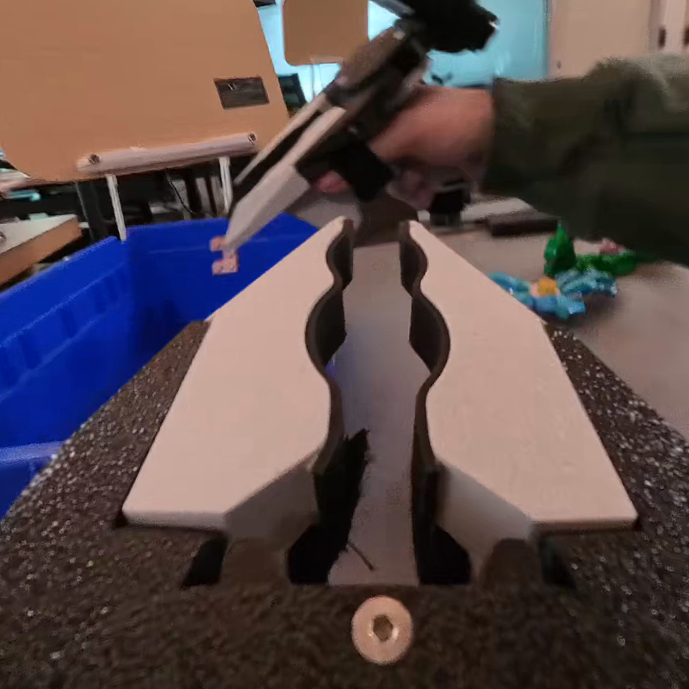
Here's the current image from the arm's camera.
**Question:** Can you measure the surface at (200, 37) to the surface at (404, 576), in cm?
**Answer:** 65.9

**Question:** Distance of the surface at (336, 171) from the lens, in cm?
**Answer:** 26.9

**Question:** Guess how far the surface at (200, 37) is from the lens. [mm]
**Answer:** 617

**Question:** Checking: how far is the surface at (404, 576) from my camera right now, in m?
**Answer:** 0.234

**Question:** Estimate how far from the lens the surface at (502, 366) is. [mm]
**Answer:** 86

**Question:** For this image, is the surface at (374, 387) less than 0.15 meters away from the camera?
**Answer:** no

